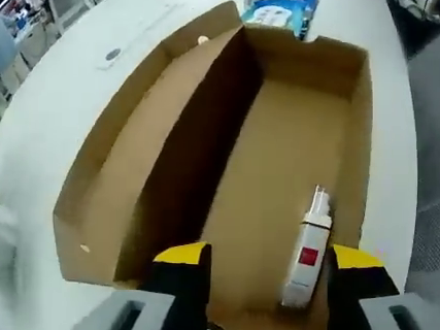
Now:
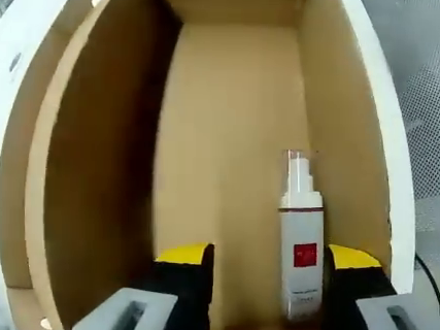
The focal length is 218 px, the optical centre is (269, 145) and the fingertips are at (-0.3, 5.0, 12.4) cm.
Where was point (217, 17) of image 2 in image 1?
[291, 78]
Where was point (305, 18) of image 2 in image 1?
[354, 94]
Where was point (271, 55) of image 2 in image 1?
[325, 117]
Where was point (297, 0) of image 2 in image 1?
[351, 78]
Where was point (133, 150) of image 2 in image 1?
[211, 158]
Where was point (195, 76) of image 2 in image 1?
[267, 119]
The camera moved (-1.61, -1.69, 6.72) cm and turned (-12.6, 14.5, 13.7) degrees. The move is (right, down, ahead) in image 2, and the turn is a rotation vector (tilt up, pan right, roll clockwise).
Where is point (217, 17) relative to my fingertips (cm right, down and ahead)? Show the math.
Match in image 1: (291, 78)
Lens distortion: too large to triangulate
Depth by eye ≈ 18.8 cm
Right of the camera ≈ -5.2 cm
Down from the camera ≈ -13.0 cm
Offset = (right, down, depth) - fingertips = (-5.2, -13.0, 18.8) - (-0.3, 5.0, 12.4) = (-4.9, -18.0, 6.4) cm
Would closing now pinch that exact spot? no
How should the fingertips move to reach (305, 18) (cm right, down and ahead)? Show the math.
Match in image 1: (354, 94)
Lens distortion: too large to triangulate
Depth by eye ≈ 18.0 cm
Right of the camera ≈ 3.4 cm
Down from the camera ≈ -12.2 cm
Offset = (right, down, depth) - fingertips = (3.4, -12.2, 18.0) - (-0.3, 5.0, 12.4) = (3.7, -17.2, 5.6) cm
Would closing now pinch that exact spot? no
